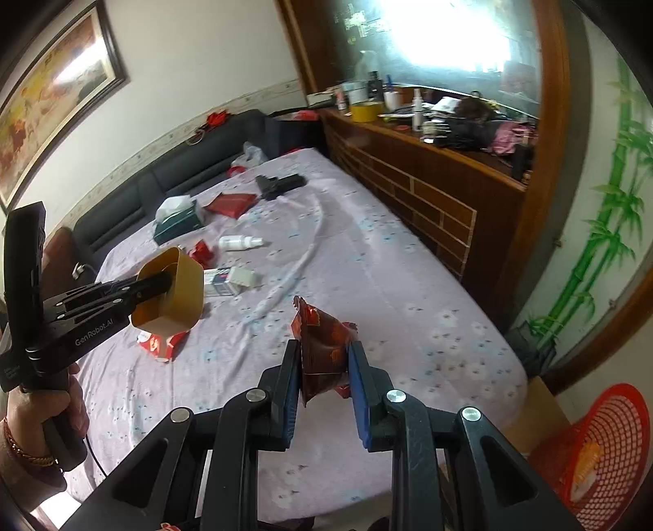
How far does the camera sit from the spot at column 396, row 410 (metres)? 0.068 m
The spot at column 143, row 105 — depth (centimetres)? 106.7 cm
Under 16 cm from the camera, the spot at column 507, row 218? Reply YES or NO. NO
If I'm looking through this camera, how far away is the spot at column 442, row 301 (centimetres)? 29.9 cm
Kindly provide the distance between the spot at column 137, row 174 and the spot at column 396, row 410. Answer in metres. 1.960 m
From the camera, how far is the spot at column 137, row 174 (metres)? 1.281 m
